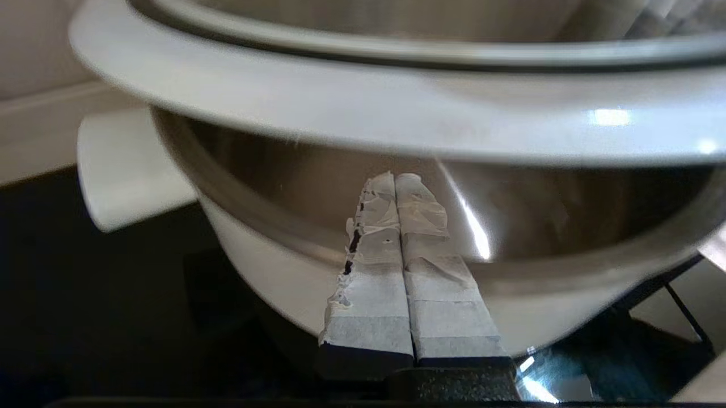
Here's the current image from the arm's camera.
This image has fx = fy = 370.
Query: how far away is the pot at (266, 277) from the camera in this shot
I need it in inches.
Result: I'd say 6.8 in.
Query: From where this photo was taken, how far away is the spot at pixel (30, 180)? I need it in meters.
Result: It's 0.304 m away.
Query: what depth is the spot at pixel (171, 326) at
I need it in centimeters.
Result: About 22.8 cm from the camera.
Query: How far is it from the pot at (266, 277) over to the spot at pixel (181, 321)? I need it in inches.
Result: 3.8 in
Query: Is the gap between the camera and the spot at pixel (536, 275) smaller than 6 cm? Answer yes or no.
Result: no
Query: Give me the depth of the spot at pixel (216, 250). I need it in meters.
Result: That's 0.262 m.
